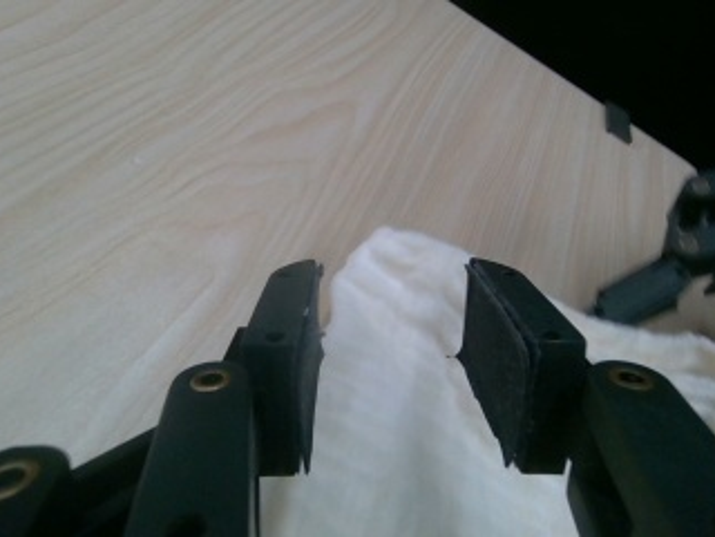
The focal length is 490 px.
Of the surface at (510, 515) and the surface at (568, 441), the more distant from the viewpoint is the surface at (510, 515).
Of the surface at (340, 477) and the surface at (25, 394), the more distant from the viewpoint is the surface at (340, 477).
Going straight from the surface at (340, 477) to the surface at (50, 278) covers 3.9 inches.
The surface at (474, 477) has a depth from the camera of 5.9 inches.
